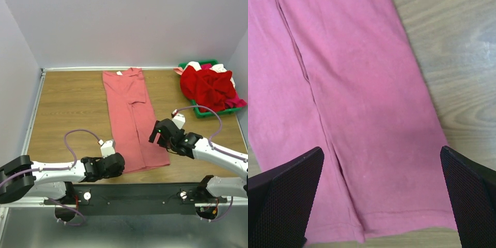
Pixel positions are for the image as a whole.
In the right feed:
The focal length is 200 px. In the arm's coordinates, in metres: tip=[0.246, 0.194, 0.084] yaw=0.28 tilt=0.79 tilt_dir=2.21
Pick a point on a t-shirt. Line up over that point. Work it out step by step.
T-shirt: at (361, 103)
Going straight down, the gripper lands at: (405, 134)
Offset right in the picture ≈ -0.049 m
Offset up in the picture ≈ 0.033 m
Picture right, in the arm's axes = (cos(yaw), sin(yaw)) = (cos(0.28), sin(0.28)) = (0.961, 0.276)
Picture up, in the arm's axes = (-sin(yaw), cos(yaw)) = (-0.276, 0.961)
Move = offset right · picture right + offset up · picture up = -0.049 · (0.961, 0.276) + 0.033 · (-0.276, 0.961) = (-0.056, 0.018) m
New position = tip + move = (0.246, 0.194) + (-0.056, 0.018) = (0.190, 0.212) m
Length of the move = √((-0.056)² + 0.018²) = 0.059 m
Already lined up (within 0.02 m)? 0.059 ≥ 0.02, so no
